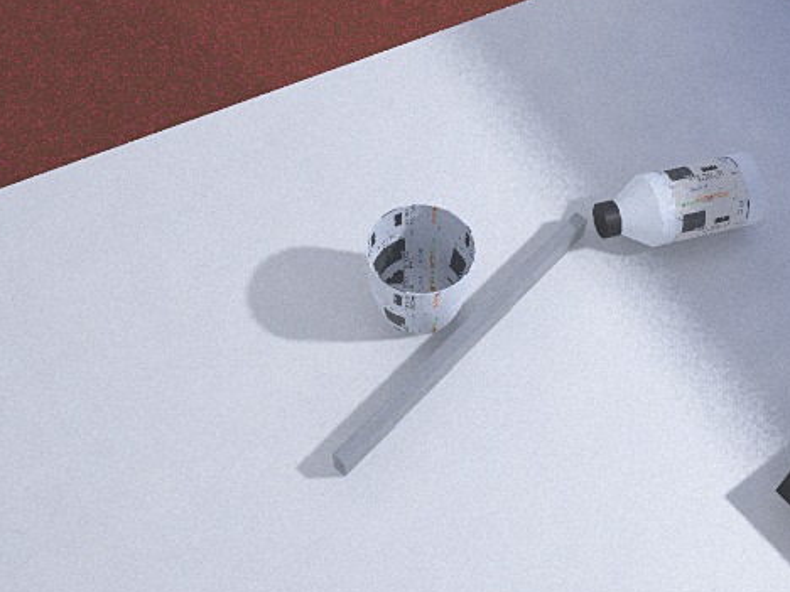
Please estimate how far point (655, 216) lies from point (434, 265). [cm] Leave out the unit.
18

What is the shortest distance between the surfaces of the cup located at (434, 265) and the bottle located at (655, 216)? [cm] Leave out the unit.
12

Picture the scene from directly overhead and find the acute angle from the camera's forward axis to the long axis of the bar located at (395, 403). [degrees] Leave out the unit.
42

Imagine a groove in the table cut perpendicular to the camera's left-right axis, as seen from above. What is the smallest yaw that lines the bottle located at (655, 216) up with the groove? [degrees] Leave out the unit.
74

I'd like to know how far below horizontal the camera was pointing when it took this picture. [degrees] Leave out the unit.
58

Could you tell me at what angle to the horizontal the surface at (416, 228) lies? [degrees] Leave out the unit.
85

